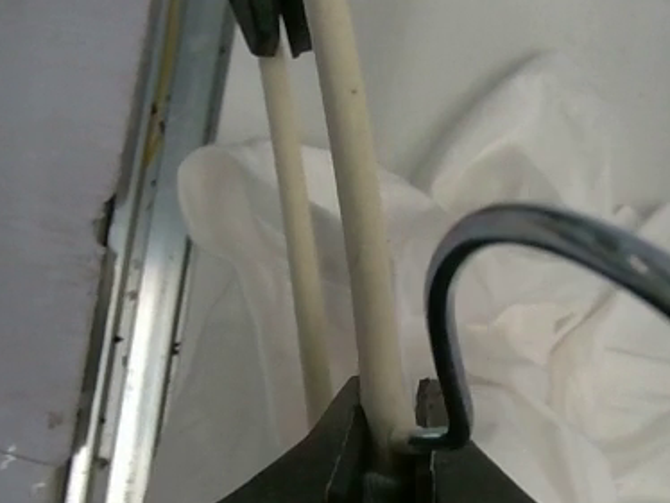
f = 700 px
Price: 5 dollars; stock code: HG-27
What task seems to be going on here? A gripper seems to be handling a clothes hanger near some white fabric.
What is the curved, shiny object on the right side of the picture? A metal hook
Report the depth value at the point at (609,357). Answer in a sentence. The distance from the camera to the point at (609,357) is 392 mm.
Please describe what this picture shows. A pale beige hanger with a dark metal hook is seen close up by a black gripper, with crumpled white fabric behind it and a metal rail along the left.
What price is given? 5 dollars
